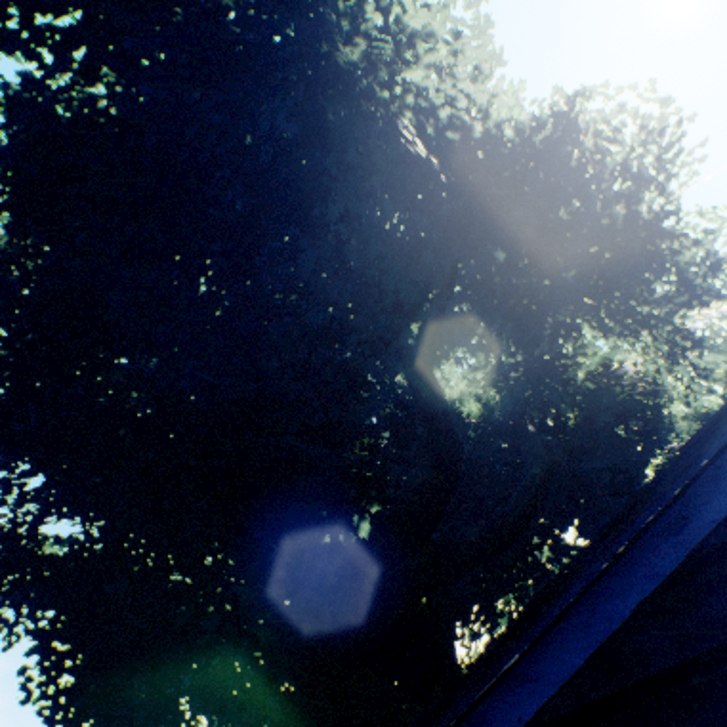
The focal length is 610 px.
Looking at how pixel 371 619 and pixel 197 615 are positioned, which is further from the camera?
pixel 197 615

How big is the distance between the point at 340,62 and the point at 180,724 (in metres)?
19.5

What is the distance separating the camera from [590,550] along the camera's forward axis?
172cm

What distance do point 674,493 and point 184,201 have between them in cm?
1227

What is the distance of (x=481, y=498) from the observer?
70.6 ft

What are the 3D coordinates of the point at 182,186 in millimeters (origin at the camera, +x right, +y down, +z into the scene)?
(-3429, -3274, 12610)

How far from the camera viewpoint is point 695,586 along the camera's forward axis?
2.06 m

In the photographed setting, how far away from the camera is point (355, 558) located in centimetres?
1624

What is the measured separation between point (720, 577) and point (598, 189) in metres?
13.0

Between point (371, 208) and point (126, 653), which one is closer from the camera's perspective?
point (371, 208)

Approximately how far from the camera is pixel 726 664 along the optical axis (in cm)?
190

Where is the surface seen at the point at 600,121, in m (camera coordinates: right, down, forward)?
(6.57, -6.50, 17.58)

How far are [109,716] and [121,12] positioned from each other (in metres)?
15.0

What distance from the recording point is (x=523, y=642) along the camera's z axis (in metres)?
1.66

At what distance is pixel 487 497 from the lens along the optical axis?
70.3ft

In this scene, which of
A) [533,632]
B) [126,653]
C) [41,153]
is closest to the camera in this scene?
[533,632]

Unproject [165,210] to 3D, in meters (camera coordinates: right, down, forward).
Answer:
(-3.87, -2.88, 12.92)

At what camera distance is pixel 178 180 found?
41.2 feet

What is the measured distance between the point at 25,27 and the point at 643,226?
1325cm

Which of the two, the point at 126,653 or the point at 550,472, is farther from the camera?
the point at 550,472

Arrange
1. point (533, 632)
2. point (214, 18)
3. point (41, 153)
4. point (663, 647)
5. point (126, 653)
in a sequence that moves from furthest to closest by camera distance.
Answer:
point (126, 653) → point (41, 153) → point (214, 18) → point (663, 647) → point (533, 632)

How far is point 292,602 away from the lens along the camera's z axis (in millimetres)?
17851

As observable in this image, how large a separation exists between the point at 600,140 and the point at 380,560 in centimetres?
1305
